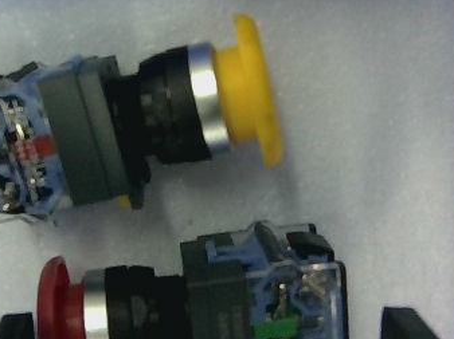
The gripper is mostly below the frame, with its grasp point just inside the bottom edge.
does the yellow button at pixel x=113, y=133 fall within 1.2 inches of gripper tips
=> no
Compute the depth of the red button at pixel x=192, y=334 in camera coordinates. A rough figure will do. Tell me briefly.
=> Roughly 6 inches.
